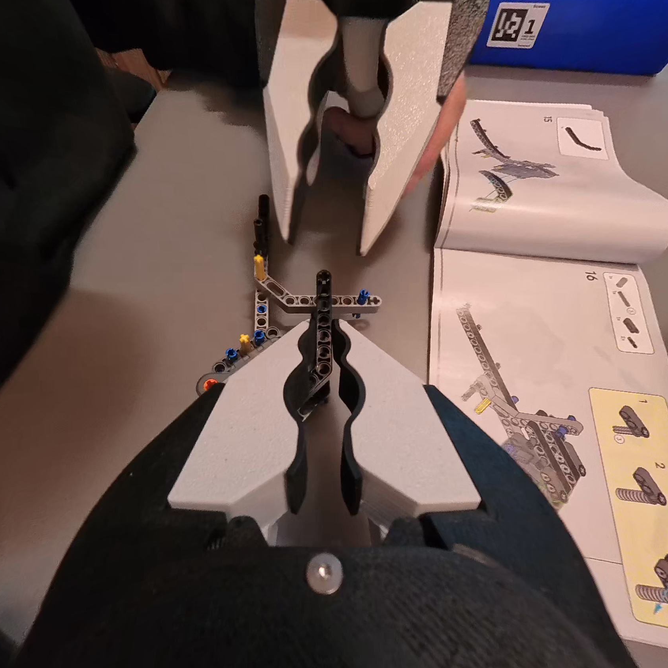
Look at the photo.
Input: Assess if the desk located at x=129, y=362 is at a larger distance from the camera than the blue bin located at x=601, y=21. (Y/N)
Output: N
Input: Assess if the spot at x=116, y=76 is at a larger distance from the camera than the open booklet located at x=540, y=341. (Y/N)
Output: Y
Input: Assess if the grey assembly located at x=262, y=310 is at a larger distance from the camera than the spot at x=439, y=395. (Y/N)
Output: Y
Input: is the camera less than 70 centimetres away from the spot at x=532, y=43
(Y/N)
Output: Y
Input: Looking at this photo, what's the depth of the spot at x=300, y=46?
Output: 13.9 centimetres
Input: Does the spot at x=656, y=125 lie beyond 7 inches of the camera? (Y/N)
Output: Y
